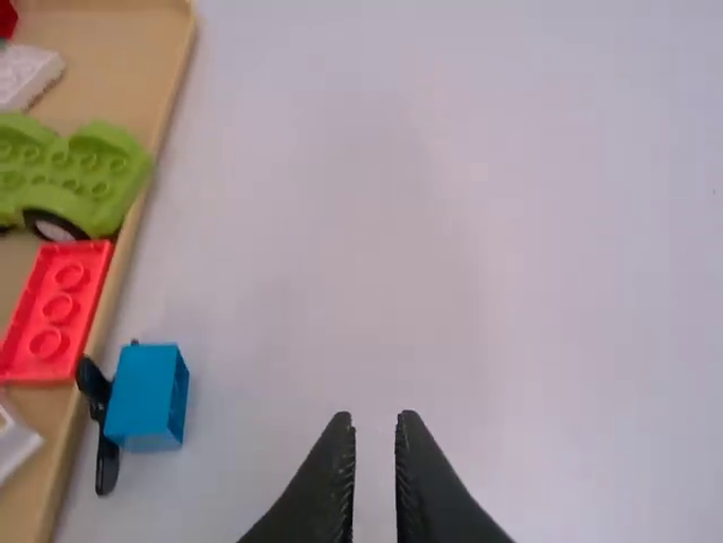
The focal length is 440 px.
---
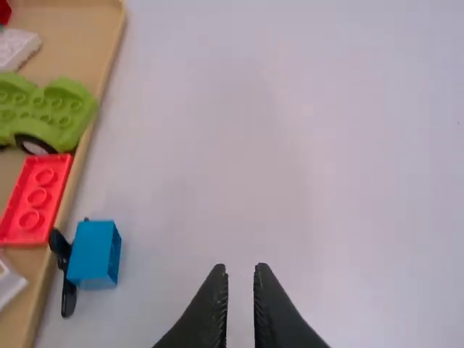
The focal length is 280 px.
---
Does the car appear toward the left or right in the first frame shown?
left

